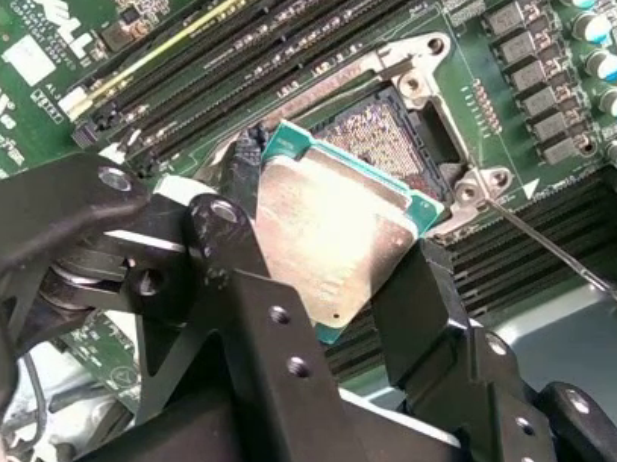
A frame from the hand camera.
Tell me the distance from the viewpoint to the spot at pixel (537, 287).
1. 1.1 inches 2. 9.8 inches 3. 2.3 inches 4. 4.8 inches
2
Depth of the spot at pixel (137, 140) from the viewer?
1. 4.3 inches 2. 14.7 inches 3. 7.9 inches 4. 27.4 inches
3
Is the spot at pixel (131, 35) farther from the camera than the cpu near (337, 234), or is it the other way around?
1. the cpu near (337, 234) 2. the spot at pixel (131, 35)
2
